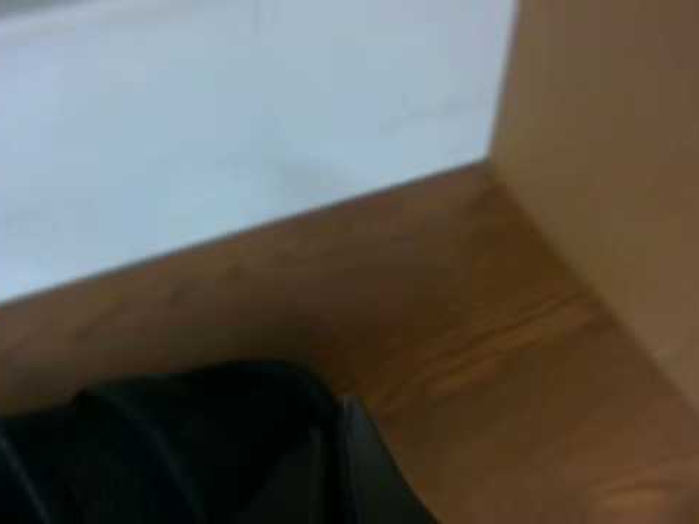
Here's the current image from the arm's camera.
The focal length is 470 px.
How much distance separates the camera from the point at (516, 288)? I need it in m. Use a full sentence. From the viewpoint of this photo, the point at (516, 288) is 0.656 m away.
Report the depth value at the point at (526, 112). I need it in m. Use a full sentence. The distance from the camera to the point at (526, 112) is 0.670 m.
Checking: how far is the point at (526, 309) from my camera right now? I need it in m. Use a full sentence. The point at (526, 309) sits 0.636 m from the camera.
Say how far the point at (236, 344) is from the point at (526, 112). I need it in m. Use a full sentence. As the crow flies, the point at (236, 344) to the point at (526, 112) is 0.512 m.
